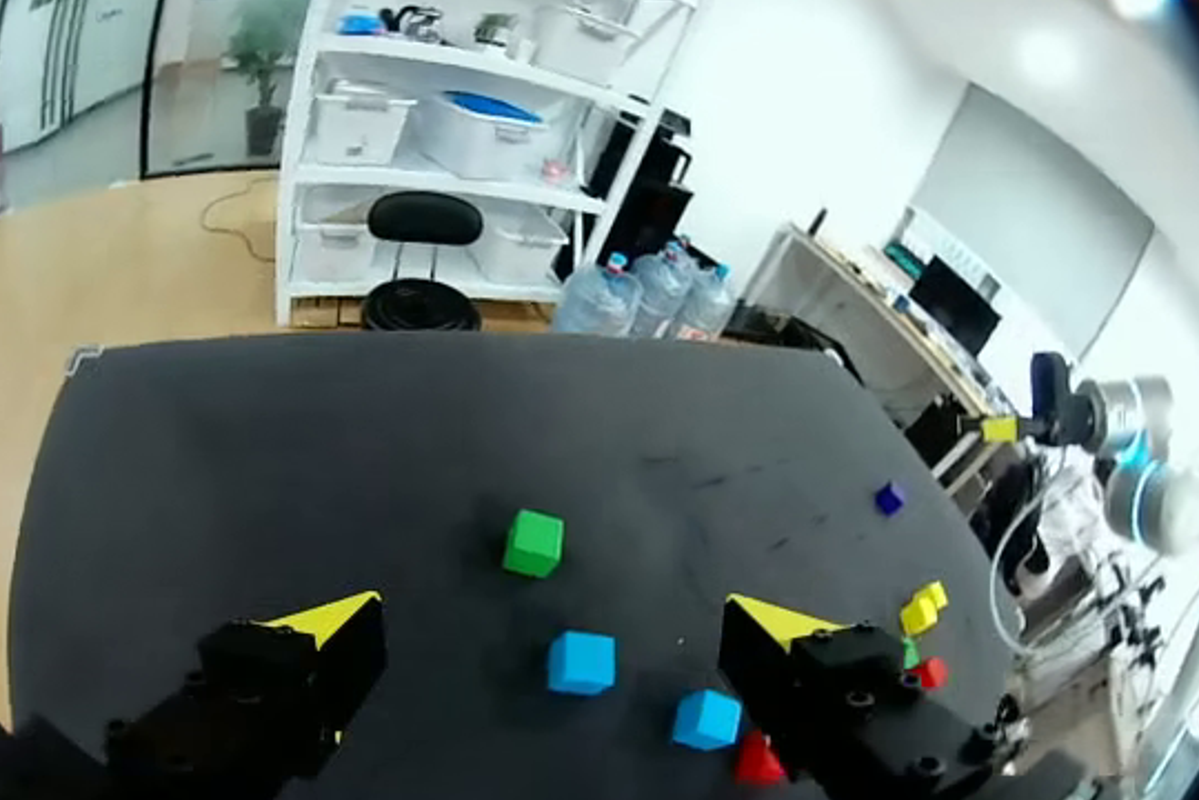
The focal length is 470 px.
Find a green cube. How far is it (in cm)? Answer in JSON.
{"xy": [533, 543], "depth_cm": 28.4}
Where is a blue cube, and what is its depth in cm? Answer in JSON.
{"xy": [582, 658], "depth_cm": 23.6}
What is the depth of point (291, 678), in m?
0.063
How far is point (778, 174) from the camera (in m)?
2.184
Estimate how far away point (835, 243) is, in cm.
263.3
